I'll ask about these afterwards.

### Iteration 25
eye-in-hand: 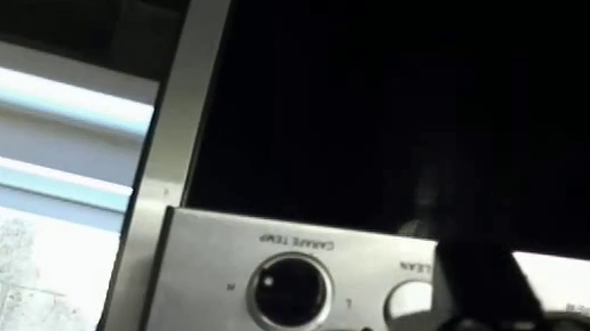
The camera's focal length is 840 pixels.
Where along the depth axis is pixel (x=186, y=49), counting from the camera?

27.5 cm

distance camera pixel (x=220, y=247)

22.0 cm

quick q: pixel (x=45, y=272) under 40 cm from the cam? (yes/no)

no


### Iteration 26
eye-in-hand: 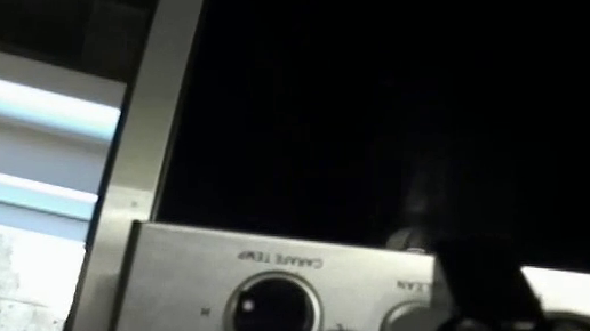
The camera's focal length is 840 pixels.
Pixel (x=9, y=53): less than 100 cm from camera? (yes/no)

yes

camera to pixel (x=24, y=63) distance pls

47.2 cm

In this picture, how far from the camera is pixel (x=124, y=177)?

22.8 cm

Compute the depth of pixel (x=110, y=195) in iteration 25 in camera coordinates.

56.4 cm

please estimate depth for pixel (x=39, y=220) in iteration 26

54.8 cm


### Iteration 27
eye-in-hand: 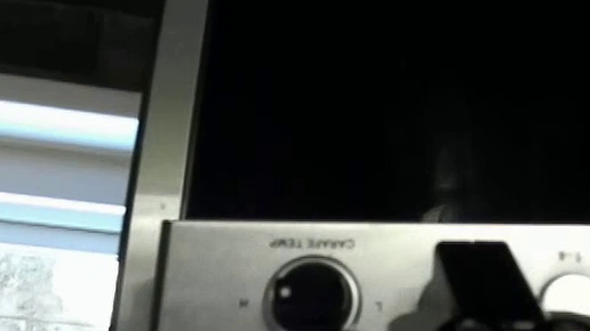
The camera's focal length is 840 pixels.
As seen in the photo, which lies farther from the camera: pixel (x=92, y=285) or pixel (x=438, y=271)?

pixel (x=92, y=285)

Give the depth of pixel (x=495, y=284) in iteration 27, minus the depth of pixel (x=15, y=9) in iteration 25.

-38.0 cm

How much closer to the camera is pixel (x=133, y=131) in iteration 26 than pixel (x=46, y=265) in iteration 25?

34.4 cm


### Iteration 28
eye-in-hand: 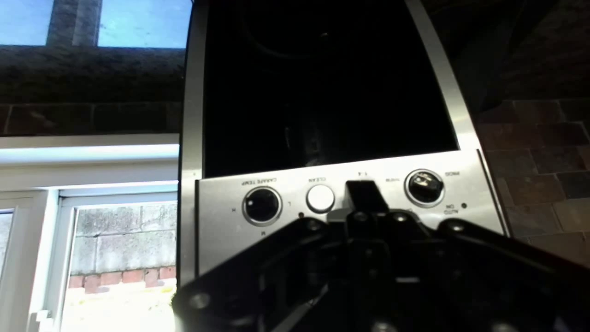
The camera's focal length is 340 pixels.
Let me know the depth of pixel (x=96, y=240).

52.4 cm

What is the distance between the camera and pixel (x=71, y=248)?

50.4 cm

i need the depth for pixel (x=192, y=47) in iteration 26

25.0 cm

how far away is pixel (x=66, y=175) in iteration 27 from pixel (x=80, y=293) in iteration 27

9.6 cm

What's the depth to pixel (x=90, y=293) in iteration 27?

56.2 cm

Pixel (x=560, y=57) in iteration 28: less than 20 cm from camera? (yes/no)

no

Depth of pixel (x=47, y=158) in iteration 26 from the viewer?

50.5 cm

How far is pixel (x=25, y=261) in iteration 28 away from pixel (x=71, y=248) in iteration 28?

6.4 cm

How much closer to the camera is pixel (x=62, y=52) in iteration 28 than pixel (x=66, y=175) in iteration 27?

11.9 cm

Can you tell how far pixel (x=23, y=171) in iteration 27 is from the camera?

50.5 cm

